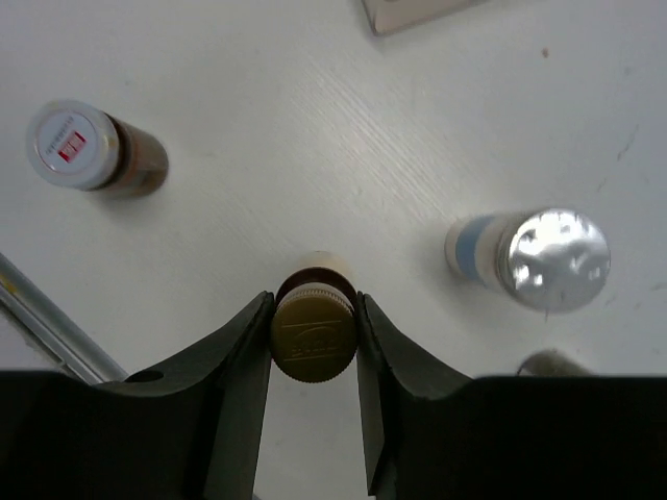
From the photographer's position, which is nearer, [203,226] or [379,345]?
[379,345]

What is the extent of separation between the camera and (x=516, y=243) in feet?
0.734

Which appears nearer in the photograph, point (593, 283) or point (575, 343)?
point (593, 283)

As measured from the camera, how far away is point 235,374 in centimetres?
8.9

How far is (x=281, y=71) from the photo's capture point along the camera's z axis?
36.6 centimetres

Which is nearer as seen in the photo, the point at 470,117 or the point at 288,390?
the point at 470,117

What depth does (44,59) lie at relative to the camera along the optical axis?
0.373 metres

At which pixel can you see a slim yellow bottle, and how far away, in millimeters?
[314, 336], 127 millimeters

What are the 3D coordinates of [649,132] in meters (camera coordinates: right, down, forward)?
(0.281, -0.110, 0.359)

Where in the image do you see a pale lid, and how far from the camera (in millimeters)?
[92,152], 283 millimeters

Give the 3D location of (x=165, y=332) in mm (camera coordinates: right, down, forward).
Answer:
(-161, 73, 387)

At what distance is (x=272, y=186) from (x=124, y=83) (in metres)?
0.167

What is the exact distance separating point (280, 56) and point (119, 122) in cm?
15.1

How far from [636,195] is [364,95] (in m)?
0.261

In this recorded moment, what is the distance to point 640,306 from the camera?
1.214 feet

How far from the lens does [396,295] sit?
1.237ft

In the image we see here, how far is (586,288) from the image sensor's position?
22.2 cm

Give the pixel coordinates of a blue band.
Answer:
(470, 248)

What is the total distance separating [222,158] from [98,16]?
0.565ft

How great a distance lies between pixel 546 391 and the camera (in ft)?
0.108
